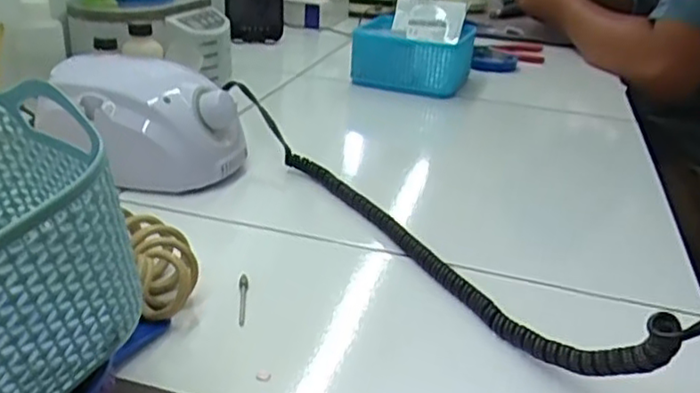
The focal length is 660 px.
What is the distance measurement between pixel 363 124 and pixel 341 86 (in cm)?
8.9

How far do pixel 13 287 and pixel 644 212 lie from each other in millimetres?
1172

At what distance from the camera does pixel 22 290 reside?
0.21 metres

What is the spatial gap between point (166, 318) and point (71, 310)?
0.352 ft

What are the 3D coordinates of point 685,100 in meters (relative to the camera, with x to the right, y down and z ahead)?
(0.506, -0.144, 0.992)

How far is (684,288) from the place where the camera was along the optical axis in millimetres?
1338

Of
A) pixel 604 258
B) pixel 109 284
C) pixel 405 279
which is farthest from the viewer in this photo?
pixel 604 258

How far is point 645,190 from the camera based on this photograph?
1.14m

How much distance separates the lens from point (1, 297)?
0.674ft

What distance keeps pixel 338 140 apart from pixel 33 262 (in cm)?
85.7

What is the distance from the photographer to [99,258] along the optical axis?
0.23 metres

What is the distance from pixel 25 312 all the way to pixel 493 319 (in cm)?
23.1

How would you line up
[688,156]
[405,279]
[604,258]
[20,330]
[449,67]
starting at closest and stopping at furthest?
[20,330], [405,279], [449,67], [688,156], [604,258]

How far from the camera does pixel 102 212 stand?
0.759 ft

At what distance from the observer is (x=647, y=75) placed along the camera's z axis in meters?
0.94

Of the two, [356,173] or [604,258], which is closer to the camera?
[356,173]

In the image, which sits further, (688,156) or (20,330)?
(688,156)

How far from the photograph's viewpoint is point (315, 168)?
515 mm

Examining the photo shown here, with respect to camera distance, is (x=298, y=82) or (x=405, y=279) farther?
(x=298, y=82)

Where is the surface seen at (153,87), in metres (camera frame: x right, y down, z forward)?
(-0.146, -0.081, 0.490)

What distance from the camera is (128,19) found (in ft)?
1.98

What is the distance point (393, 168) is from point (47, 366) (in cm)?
79.1

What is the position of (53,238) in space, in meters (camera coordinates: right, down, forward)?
(-0.096, 0.014, 0.214)
